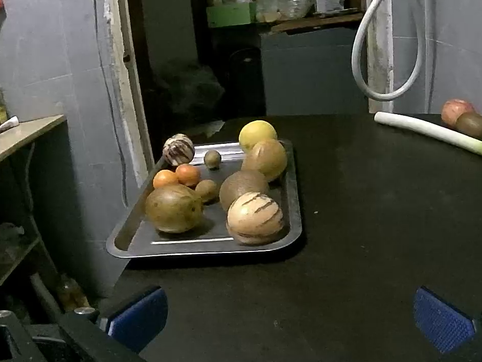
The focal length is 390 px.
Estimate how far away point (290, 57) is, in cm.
134.4
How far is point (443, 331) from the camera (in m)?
0.106
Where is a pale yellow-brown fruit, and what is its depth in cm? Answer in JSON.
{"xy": [256, 216], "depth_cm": 36.0}
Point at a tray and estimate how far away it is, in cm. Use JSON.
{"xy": [134, 239], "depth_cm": 41.2}
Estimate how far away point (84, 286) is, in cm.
140.1
